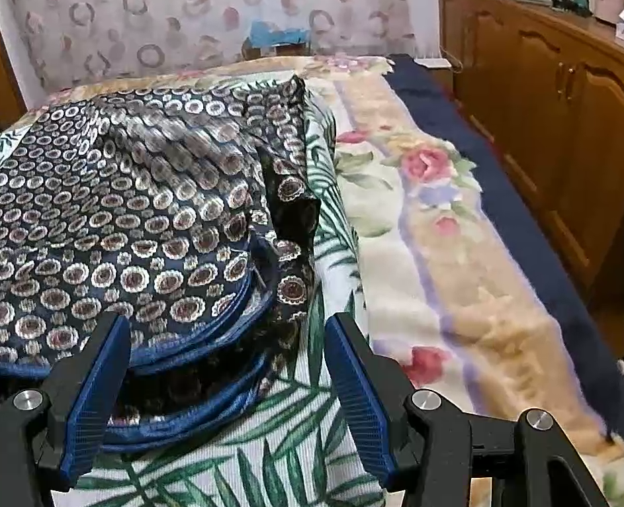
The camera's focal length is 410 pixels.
- Between the surface at (393,18) and the floral bedspread near (441,216), how far is it (millimetres)? Just the number.
= 1644
- Which of the surface at (323,261) or the surface at (390,210) is the shorter distance from the camera?
= surface at (323,261)
- Depth reading at the floral bedspread near (441,216) (millimetres)? Just the number.
= 679
